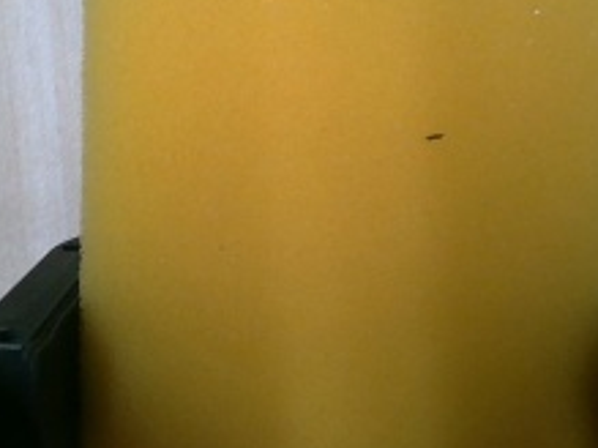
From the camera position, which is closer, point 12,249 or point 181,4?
point 181,4

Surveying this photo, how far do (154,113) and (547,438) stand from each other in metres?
0.055

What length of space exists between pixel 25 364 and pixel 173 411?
0.016 m

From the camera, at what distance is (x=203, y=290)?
2.42 inches

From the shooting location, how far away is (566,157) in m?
0.063

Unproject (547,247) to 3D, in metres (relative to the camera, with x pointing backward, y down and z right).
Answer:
(-0.063, 0.002, 0.026)

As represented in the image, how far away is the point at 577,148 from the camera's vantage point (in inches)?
2.48

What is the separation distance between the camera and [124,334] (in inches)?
2.48

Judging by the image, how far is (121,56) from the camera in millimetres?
60

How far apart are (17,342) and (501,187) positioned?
5.2 centimetres

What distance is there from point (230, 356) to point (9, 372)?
2.3cm

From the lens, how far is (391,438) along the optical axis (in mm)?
64

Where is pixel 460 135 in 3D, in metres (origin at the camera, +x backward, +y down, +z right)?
(-0.061, -0.009, 0.016)

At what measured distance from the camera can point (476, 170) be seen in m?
0.061

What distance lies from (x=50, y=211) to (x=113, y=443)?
0.104 m

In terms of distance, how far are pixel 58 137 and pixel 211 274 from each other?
0.364 feet

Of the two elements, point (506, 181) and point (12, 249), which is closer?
point (506, 181)

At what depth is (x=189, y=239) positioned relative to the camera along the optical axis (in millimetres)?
61

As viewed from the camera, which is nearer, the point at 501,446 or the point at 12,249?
the point at 501,446

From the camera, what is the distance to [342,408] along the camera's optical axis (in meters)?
0.063

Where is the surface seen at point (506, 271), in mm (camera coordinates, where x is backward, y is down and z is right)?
(-63, 5, 22)
